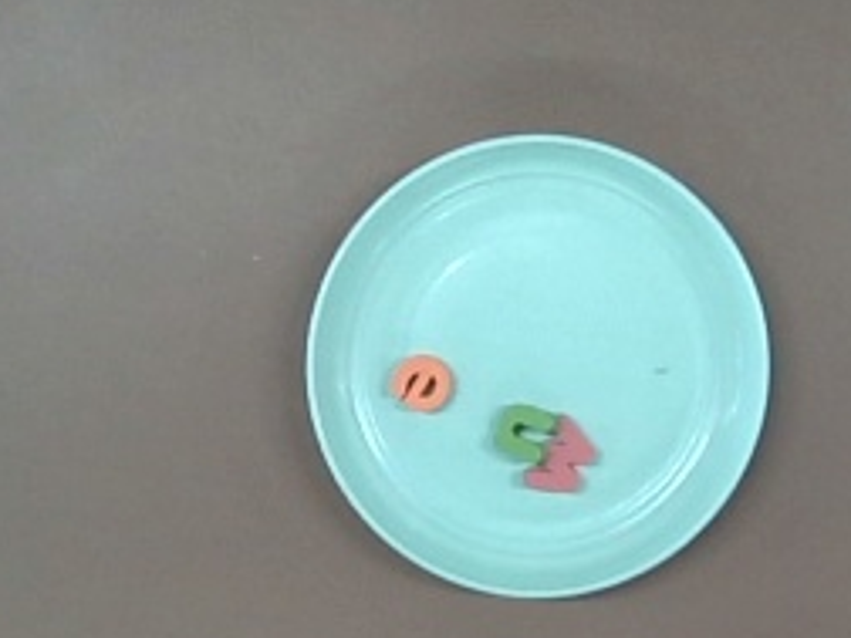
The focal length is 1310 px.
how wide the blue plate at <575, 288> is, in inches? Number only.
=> 7.8
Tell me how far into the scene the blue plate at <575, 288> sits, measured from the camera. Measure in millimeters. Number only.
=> 576
